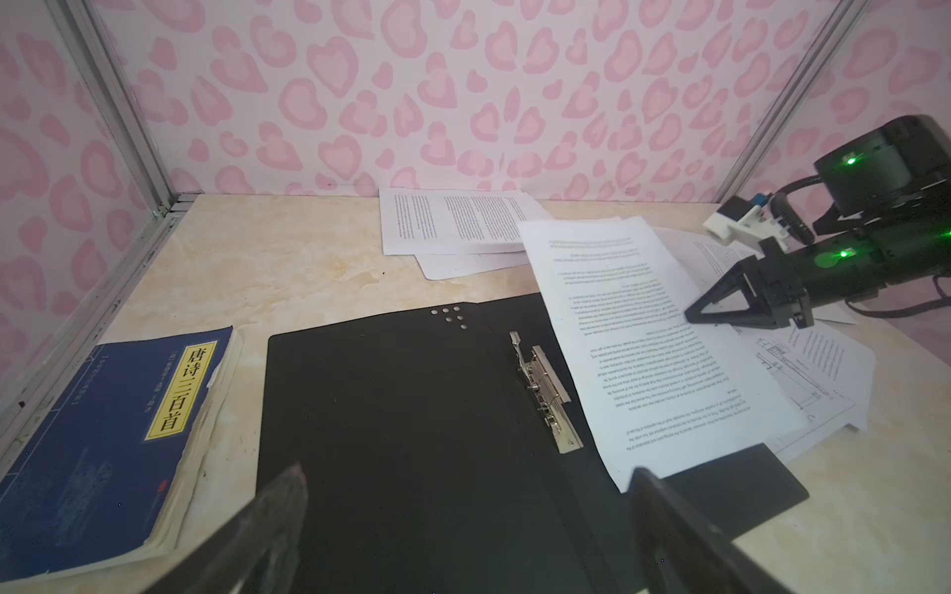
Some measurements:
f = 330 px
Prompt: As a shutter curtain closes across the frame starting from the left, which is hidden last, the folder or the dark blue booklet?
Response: the folder

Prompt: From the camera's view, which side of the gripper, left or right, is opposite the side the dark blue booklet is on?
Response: right

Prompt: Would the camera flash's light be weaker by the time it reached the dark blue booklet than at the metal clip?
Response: no

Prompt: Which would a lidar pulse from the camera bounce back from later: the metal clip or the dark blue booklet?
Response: the metal clip

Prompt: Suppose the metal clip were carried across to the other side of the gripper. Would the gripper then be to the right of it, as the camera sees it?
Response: yes

